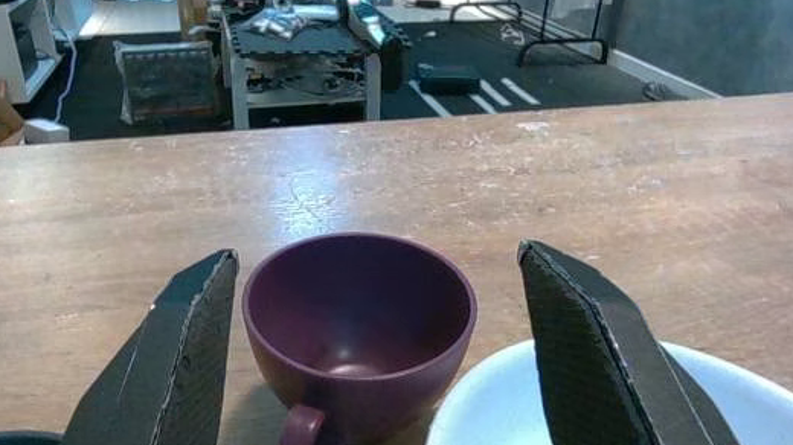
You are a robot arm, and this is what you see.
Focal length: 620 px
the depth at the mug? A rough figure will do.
31 cm.
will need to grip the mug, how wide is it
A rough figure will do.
9 cm.
